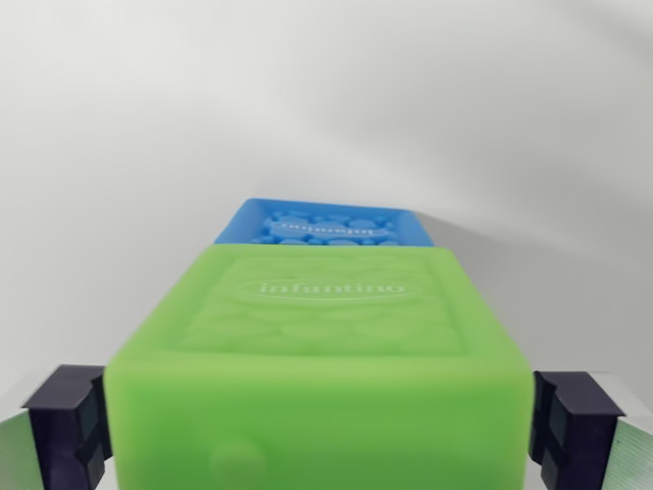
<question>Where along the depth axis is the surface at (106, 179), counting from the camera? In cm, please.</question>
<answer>Looking through the camera, the surface at (106, 179) is about 16.1 cm away.</answer>
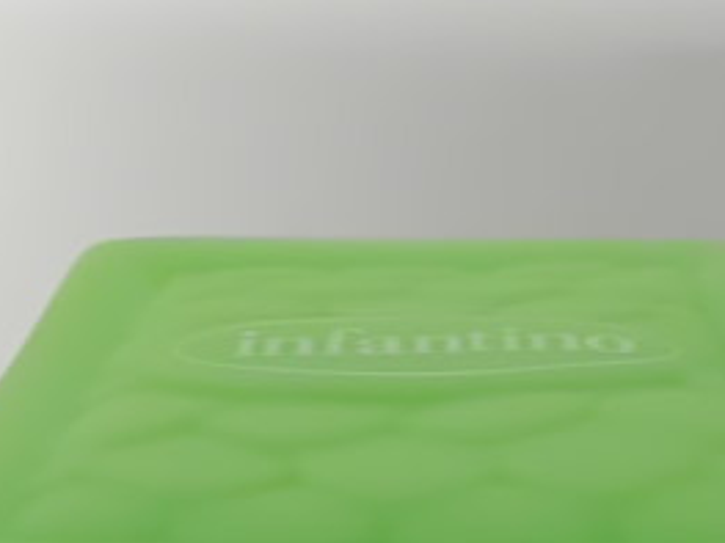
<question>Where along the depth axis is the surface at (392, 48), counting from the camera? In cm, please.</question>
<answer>Looking through the camera, the surface at (392, 48) is about 17.2 cm away.</answer>
